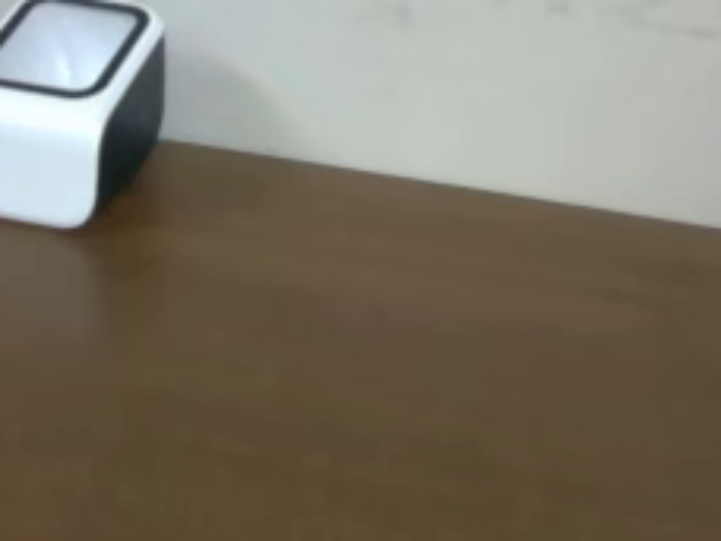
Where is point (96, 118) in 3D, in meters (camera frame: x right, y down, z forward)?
(-0.130, -0.075, 0.511)

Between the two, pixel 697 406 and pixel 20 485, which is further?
pixel 697 406

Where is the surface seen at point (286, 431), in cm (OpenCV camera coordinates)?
(-2.9, 6.3, 40.4)

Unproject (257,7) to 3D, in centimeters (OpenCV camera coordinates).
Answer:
(-6.0, -15.4, 60.5)

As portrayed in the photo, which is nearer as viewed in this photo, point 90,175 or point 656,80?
point 90,175

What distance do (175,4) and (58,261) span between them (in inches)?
7.57

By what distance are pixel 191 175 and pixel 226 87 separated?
0.214 feet

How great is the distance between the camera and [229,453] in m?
0.389

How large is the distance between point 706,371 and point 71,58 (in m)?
0.358

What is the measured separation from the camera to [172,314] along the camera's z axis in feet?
1.541

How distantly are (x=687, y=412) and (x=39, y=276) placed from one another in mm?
304

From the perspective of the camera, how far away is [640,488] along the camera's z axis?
393mm

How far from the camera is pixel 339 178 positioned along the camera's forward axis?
0.621 meters

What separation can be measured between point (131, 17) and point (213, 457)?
289 millimetres

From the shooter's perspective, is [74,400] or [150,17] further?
[150,17]

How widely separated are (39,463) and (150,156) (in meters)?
0.284

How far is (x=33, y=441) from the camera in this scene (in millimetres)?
384

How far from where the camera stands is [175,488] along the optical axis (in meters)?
0.368

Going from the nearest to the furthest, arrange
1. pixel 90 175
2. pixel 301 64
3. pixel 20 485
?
pixel 20 485, pixel 90 175, pixel 301 64

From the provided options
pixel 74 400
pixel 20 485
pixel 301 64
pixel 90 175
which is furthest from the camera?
pixel 301 64

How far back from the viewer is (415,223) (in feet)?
1.896

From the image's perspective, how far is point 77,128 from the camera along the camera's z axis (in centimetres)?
50.8

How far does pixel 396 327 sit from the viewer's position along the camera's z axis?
480 mm
